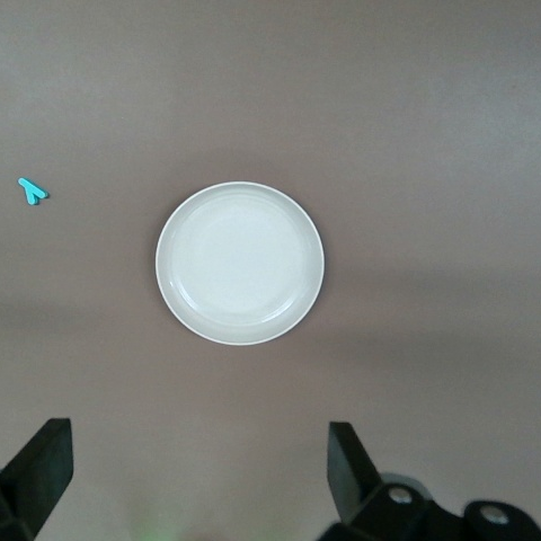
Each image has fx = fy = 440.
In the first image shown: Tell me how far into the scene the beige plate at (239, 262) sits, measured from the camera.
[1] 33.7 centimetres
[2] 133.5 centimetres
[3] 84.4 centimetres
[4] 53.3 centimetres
4
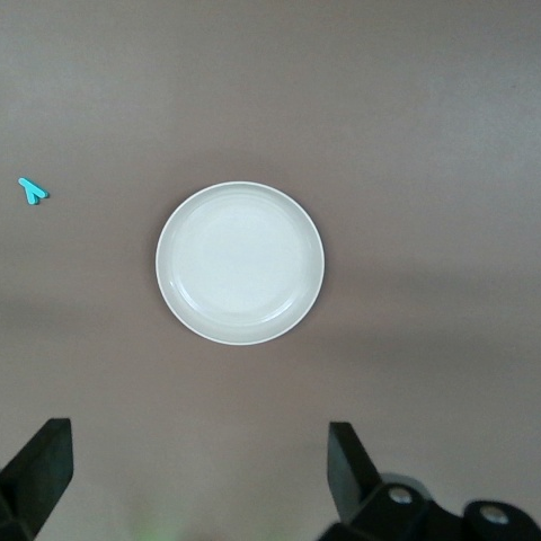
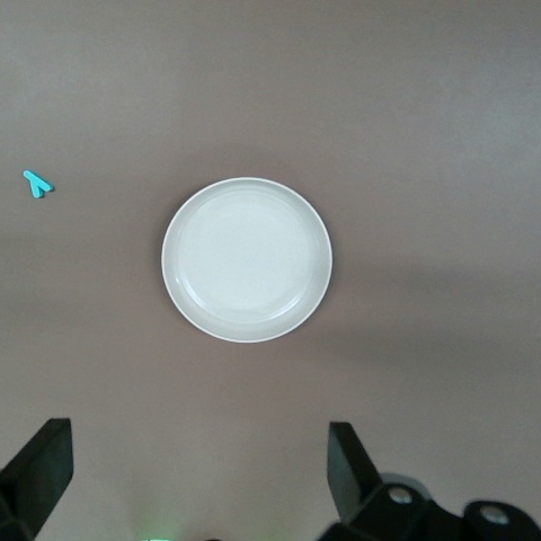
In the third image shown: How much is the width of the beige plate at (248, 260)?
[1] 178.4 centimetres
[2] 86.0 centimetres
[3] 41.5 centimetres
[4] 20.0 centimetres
4
